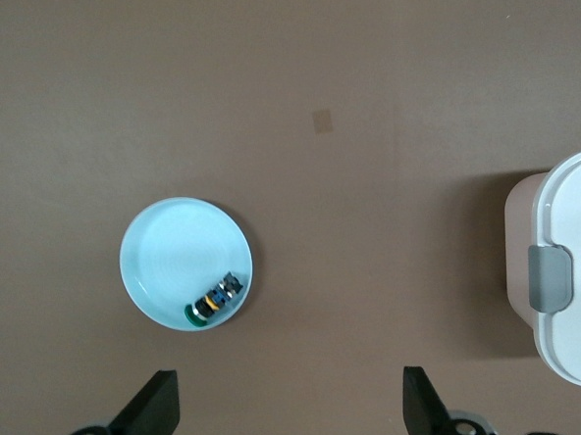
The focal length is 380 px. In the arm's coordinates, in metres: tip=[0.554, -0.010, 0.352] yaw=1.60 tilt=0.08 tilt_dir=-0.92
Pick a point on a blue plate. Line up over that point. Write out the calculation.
Blue plate: pixel (182, 244)
Going straight down, the gripper lands at: (327, 241)
Error right in the image ≈ -0.202 m
Error up in the image ≈ -0.001 m
Image right, in the arm's axes = (cos(yaw), sin(yaw)) = (cos(1.60), sin(1.60)) = (-0.029, 1.000)
Image up, in the arm's axes = (-sin(yaw), cos(yaw)) = (-1.000, -0.029)
Move = error right × image right + error up × image up = -0.202 × (-0.029, 1.000) + (-0.001) × (-1.000, -0.029) = (0.007, -0.202) m
Target = tip + move = (0.554, -0.010) + (0.007, -0.202) = (0.561, -0.212) m
Length of the move = √(0.007² + (-0.202)²) = 0.202 m
Lined up before the move (within 0.02 m)? 0.202 ≥ 0.02, so no
